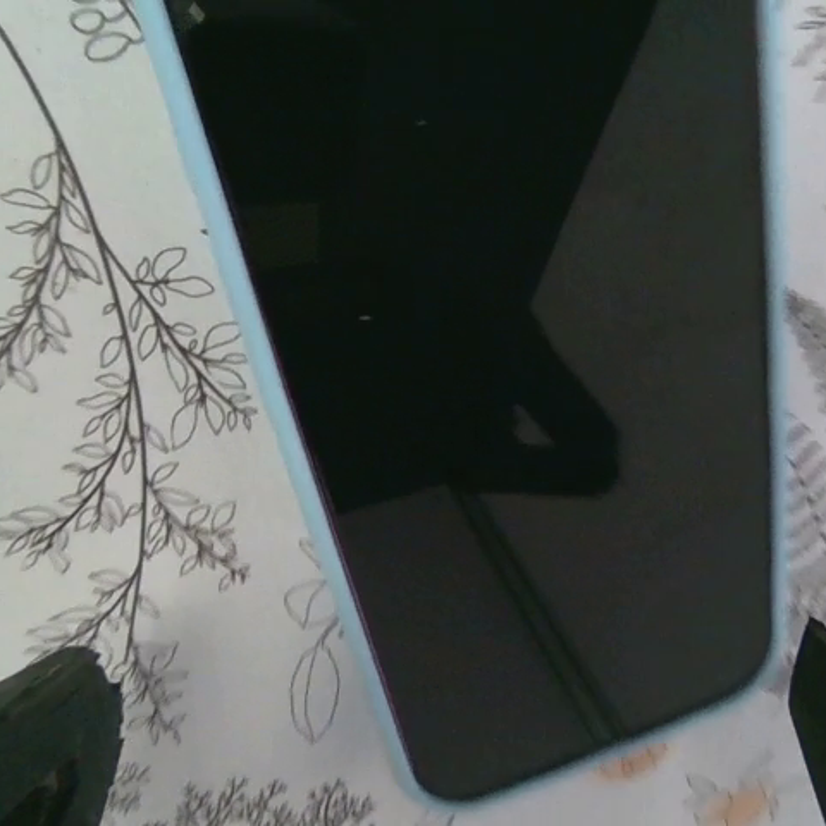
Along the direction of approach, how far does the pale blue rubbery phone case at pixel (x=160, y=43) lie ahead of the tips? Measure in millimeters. Approximately 20 mm.
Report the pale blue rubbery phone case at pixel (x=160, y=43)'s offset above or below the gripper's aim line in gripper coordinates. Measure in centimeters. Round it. The gripper's vertical error to the pale blue rubbery phone case at pixel (x=160, y=43), expressed in its own frame, is 7 cm up.
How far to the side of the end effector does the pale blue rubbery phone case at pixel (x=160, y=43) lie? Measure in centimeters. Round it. Roughly 4 cm to the left for the pale blue rubbery phone case at pixel (x=160, y=43).
